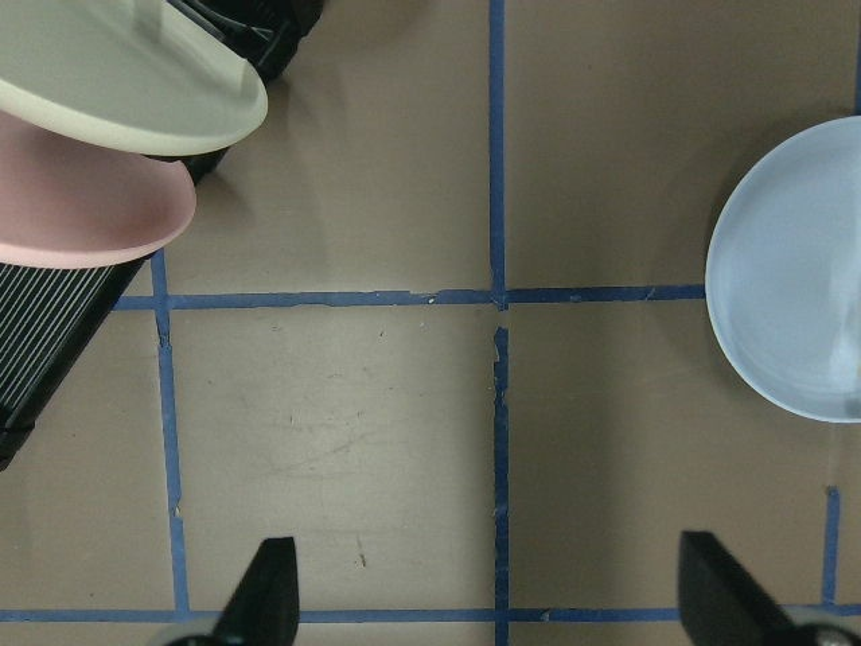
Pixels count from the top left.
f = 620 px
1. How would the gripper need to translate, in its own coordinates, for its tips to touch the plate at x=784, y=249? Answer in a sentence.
In gripper coordinates, the offset from the fingertips to the plate at x=784, y=249 is 228 millimeters right, 79 millimeters up and 283 millimeters forward.
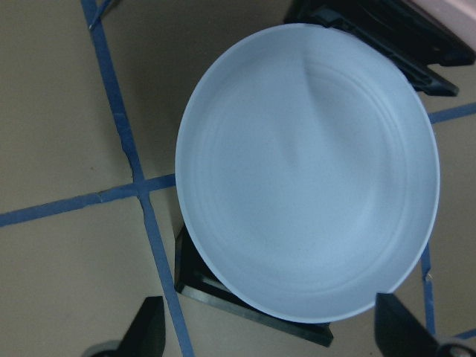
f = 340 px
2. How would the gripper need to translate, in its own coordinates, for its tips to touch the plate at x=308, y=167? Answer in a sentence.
In gripper coordinates, the offset from the fingertips to the plate at x=308, y=167 is 38 millimeters right, 55 millimeters up and 108 millimeters forward.
